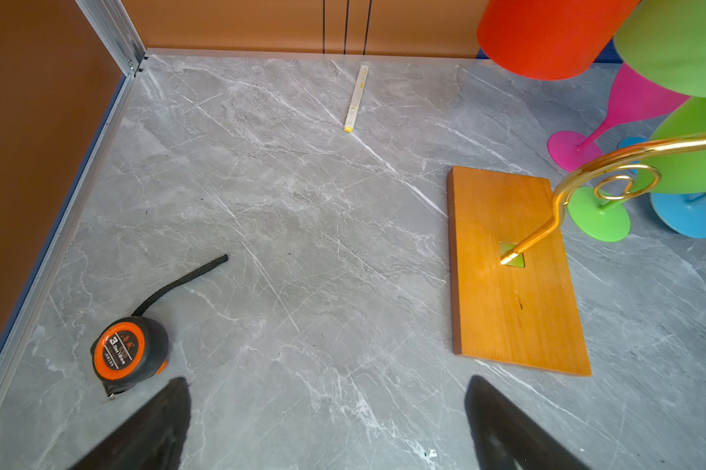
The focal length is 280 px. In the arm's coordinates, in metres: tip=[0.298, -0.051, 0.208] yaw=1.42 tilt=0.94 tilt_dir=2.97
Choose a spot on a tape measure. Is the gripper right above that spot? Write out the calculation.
Tape measure: at (129, 351)
Spot straight below the gripper: (320, 391)
Offset right in the image ≈ -0.169 m
Offset up in the image ≈ 0.031 m
Image right, in the arm's axes = (cos(yaw), sin(yaw)) = (cos(1.42), sin(1.42)) = (0.150, 0.989)
Image up, in the arm's axes = (-sin(yaw), cos(yaw)) = (-0.989, 0.150)
Move = offset right · image right + offset up · image up = -0.169 · (0.150, 0.989) + 0.031 · (-0.989, 0.150) = (-0.056, -0.162) m
Goal = tip + move = (0.298, -0.051) + (-0.056, -0.162) = (0.242, -0.213) m
Length of the move = √((-0.056)² + (-0.162)²) = 0.171 m
Lined up (within 0.02 m)? 0.171 ≥ 0.02, so no
